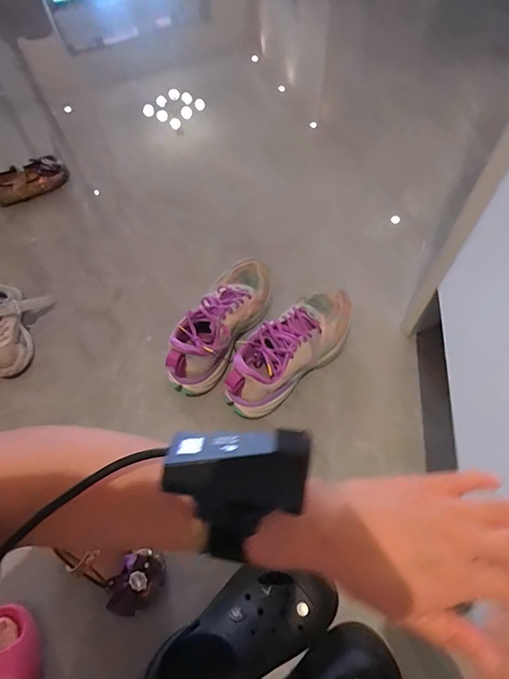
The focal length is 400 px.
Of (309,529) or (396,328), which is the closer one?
(309,529)

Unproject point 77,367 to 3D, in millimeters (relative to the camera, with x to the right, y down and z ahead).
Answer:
(-312, 50, 708)

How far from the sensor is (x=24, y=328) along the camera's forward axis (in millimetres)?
700

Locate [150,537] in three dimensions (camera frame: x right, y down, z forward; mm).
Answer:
(-60, 114, 231)

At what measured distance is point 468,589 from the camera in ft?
0.715

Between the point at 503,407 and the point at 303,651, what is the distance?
0.409 m

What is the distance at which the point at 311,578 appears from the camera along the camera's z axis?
0.497 metres

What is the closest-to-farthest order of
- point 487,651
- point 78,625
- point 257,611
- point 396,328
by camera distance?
1. point 487,651
2. point 257,611
3. point 78,625
4. point 396,328

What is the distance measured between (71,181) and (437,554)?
98.0 cm

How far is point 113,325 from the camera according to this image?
0.731 meters

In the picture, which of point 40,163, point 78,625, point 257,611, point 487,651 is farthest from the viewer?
point 40,163

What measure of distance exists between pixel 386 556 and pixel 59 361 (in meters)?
0.645

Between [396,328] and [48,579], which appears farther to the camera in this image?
[396,328]

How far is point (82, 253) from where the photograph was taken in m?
0.824

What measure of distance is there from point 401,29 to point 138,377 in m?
1.430

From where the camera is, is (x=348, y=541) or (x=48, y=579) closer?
(x=348, y=541)

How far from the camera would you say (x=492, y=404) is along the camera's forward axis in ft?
1.812

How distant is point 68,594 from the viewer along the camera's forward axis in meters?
0.537

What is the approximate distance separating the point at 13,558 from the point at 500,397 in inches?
27.82

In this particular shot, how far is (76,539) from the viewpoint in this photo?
235mm

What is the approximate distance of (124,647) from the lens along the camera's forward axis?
1.667 ft

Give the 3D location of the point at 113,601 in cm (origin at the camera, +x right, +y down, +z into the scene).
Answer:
(-17.5, 32.4, 49.5)
